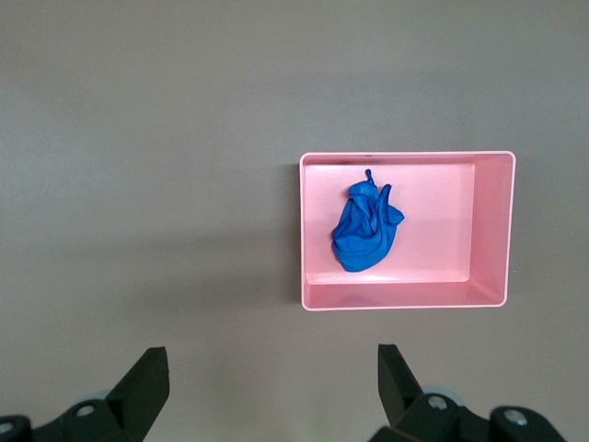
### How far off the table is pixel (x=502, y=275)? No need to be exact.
about 72 mm

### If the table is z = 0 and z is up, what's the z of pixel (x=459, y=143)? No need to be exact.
about 0 mm

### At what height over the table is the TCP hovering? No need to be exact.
about 468 mm

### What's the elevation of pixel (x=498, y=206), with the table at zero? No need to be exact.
about 57 mm

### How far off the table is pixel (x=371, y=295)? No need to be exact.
about 40 mm

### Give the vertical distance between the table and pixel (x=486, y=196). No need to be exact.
about 30 mm

